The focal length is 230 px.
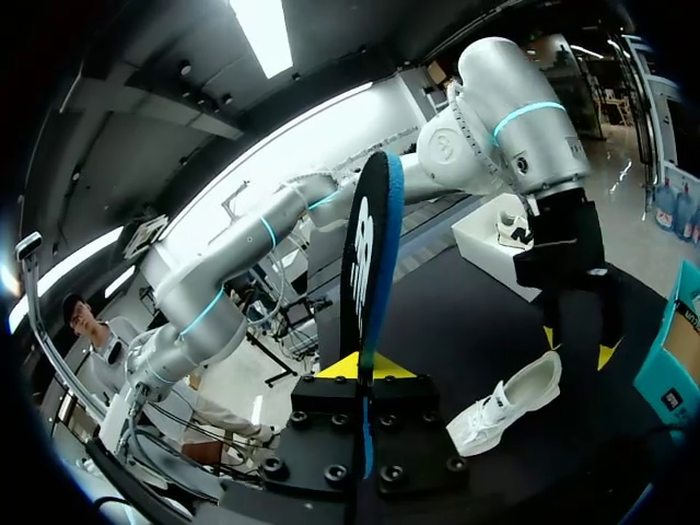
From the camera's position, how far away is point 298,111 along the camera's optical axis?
360.5cm

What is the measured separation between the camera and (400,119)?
4056mm

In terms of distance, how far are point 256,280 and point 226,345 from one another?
2091 mm

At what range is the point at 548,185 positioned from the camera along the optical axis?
152 millimetres

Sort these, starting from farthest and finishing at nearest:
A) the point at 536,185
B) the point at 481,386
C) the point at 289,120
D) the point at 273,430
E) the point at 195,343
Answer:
the point at 289,120
the point at 273,430
the point at 481,386
the point at 195,343
the point at 536,185

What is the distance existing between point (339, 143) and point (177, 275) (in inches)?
178.07

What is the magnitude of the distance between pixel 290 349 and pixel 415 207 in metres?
1.677

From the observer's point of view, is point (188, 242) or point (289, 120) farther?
point (188, 242)

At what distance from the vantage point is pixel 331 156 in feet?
13.534

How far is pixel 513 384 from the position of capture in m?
0.344

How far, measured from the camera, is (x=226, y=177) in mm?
3866

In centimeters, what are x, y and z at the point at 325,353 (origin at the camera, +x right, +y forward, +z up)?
(-15.7, 82.3, -32.2)

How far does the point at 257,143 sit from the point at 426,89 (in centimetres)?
369.6

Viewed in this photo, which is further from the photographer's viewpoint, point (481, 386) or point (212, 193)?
point (212, 193)

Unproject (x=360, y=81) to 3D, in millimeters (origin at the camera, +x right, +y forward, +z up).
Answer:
(-129, 3538, 3831)

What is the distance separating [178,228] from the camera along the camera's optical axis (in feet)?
12.929

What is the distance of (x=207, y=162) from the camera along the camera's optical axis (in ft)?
11.708

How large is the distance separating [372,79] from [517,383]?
5.249 meters

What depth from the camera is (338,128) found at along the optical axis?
394.4 centimetres

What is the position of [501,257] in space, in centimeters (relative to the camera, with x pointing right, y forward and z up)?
(38.1, 57.1, 3.3)

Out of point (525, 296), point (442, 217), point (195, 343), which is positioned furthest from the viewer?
point (442, 217)

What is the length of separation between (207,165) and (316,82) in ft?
9.242

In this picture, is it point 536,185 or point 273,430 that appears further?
point 273,430
